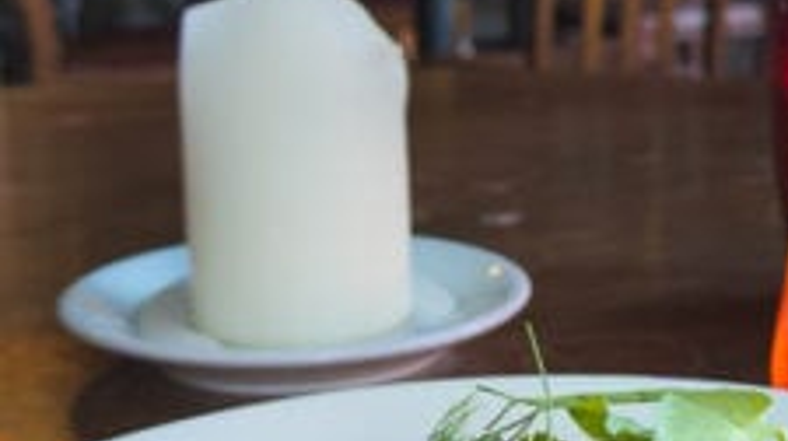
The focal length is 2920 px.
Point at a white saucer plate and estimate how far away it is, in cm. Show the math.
Location: (204, 362)
Edges: (64, 327), (523, 306)
Span in pixels = sqrt((523 - 64)^2 + (327 - 306)^2) = 459 px
Physical span ≈ 13.5 cm
Depth = focal length * physical span / span in pixels = 2920 * 13.5 / 459 = 85.9 cm
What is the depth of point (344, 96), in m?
0.870
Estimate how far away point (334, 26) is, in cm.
86.8
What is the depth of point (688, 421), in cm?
59.2
